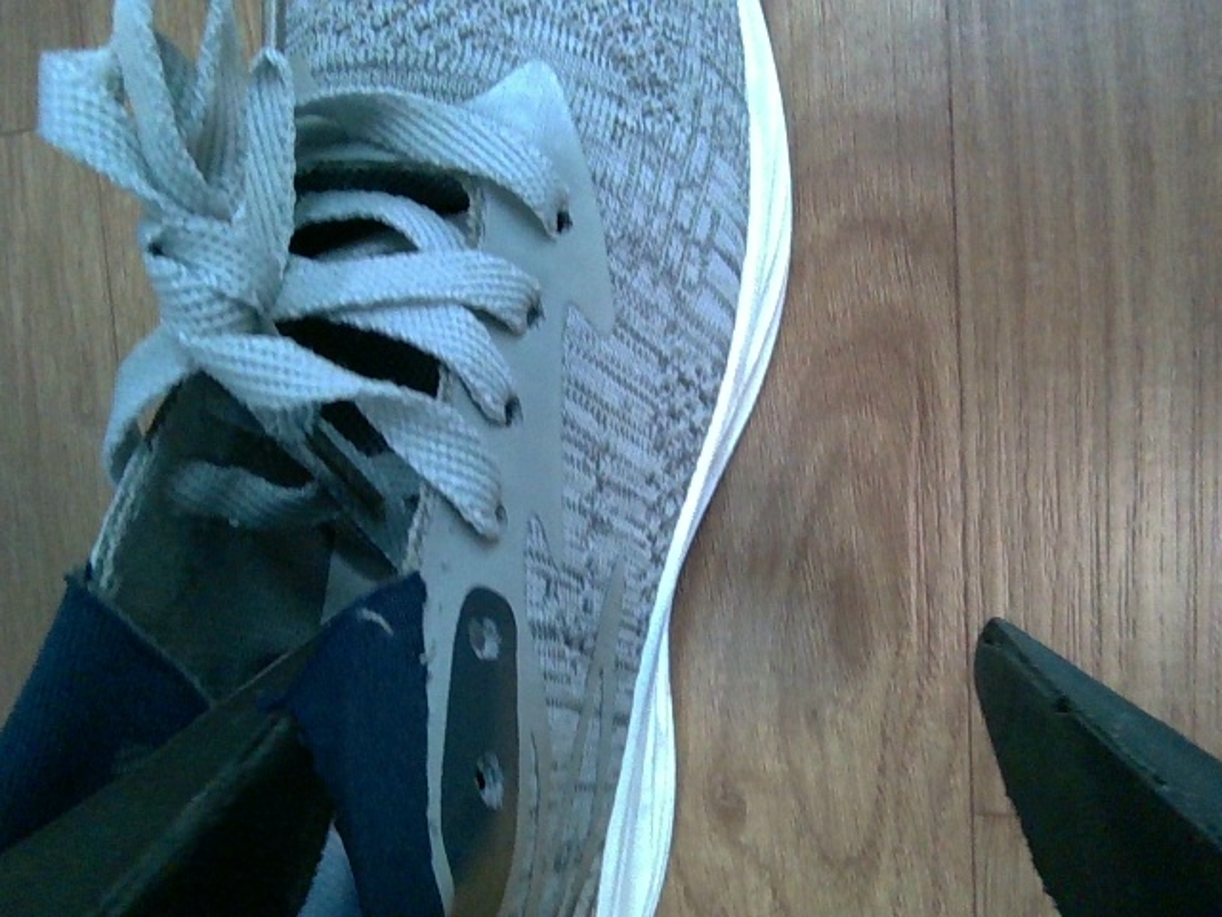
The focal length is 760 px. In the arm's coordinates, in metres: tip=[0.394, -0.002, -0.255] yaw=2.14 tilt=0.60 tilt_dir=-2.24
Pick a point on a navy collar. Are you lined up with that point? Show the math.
Navy collar: pixel (363, 726)
Where the gripper would land if lowered straight down: (714, 583)
Error right in the picture ≈ -0.022 m
Error up in the picture ≈ -0.003 m
Picture right, in the arm's axes = (cos(yaw), sin(yaw)) = (cos(2.14), sin(2.14)) = (-0.539, 0.842)
Picture up, in the arm's axes = (-sin(yaw), cos(yaw)) = (-0.842, -0.539)
Move = error right * picture right + error up * picture up = -0.022 * (-0.539, 0.842) + (-0.003) * (-0.842, -0.539) = (0.014, -0.017) m
Target = tip + move = (0.394, -0.002) + (0.014, -0.017) = (0.408, -0.019) m
Distance to move = sqrt(0.014^2 + (-0.017)^2) = 0.022 m
Lined up (within 0.02 m)? 0.022 >= 0.02, so no
